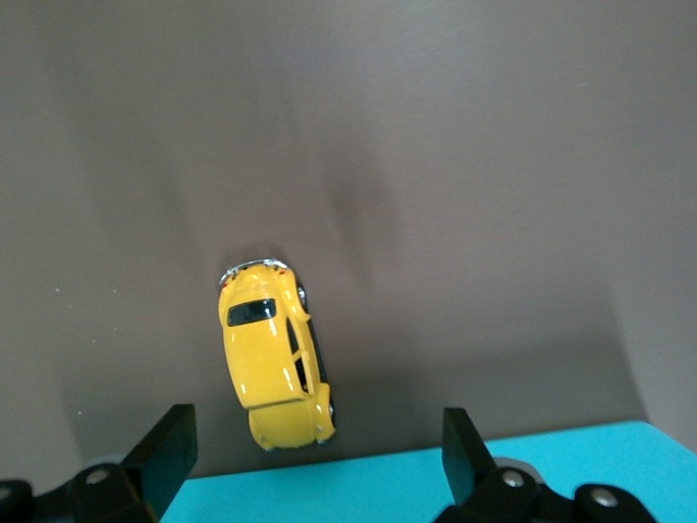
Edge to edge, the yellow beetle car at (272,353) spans 0.046 metres.
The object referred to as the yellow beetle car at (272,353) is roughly 0.101 metres long.
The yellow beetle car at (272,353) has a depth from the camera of 0.209 metres.
